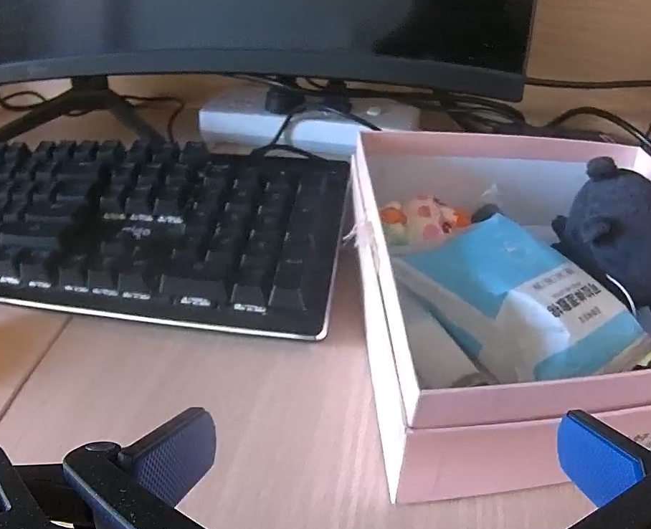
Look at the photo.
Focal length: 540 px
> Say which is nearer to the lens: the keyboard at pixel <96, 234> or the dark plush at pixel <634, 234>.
dark plush
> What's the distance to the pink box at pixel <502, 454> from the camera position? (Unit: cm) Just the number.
17.4
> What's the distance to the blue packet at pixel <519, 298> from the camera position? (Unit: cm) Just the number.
21.6
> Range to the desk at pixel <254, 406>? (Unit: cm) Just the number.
23.1
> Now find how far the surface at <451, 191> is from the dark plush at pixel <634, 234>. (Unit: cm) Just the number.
11.7
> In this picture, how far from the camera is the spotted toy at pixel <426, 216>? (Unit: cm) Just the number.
28.8
